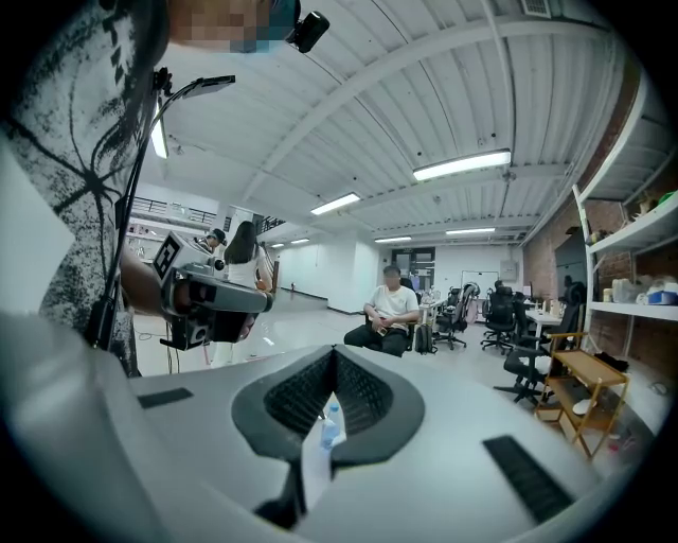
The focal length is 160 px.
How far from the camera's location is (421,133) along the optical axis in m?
1.46

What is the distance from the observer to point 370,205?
10.613 ft

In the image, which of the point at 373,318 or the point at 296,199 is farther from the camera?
the point at 296,199

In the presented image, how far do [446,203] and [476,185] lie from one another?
829 millimetres

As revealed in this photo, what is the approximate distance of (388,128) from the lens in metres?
1.51

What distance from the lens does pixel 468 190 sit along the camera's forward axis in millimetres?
2275

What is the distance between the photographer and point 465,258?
4341 mm

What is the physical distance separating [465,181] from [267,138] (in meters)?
3.03

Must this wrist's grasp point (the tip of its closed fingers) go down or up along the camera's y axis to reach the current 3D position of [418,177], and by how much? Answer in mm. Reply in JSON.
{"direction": "up", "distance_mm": 1254}

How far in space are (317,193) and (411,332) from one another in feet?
10.39

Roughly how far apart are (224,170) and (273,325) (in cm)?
330.6

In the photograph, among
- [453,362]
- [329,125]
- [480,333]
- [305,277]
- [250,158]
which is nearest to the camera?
[329,125]

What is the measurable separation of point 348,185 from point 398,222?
7.127 feet

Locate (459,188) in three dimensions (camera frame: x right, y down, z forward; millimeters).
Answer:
(2215, -1446, 2302)

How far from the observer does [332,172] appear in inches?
99.98

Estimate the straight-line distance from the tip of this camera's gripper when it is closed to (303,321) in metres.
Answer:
3.87

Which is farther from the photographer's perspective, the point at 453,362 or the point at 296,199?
the point at 296,199

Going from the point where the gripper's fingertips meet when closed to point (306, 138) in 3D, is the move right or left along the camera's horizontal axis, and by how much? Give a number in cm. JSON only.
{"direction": "left", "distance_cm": 40.4}

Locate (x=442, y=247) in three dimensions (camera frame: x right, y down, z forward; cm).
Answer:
(359.5, -69.5, 486.0)

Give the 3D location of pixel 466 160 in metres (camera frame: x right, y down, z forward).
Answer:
(1.455, -1.205, 1.295)

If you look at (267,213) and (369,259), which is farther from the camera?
(369,259)

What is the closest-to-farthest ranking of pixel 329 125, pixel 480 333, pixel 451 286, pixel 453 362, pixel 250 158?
1. pixel 329 125
2. pixel 453 362
3. pixel 250 158
4. pixel 480 333
5. pixel 451 286

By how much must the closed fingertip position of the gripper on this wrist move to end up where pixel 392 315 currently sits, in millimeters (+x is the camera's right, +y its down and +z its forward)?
(616, 468, 1554)

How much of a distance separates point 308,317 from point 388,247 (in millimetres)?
3809

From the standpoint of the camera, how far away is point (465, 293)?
7.846 ft

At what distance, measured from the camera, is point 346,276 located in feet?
16.96

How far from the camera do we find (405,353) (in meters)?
2.23
